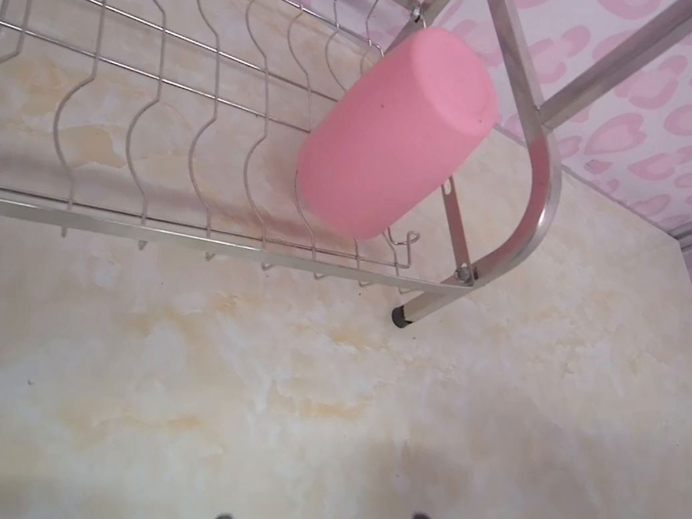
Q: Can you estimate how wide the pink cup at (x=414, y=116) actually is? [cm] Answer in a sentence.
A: Width-wise, the pink cup at (x=414, y=116) comes in at 6.9 centimetres.
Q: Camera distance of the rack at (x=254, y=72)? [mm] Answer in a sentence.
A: The distance from the camera to the rack at (x=254, y=72) is 373 millimetres.
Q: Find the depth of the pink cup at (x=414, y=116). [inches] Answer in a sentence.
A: The distance from the camera to the pink cup at (x=414, y=116) is 8.6 inches.
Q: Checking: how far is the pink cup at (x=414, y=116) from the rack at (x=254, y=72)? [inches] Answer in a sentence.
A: The rack at (x=254, y=72) lies at a distance from the pink cup at (x=414, y=116) of about 8.1 inches.
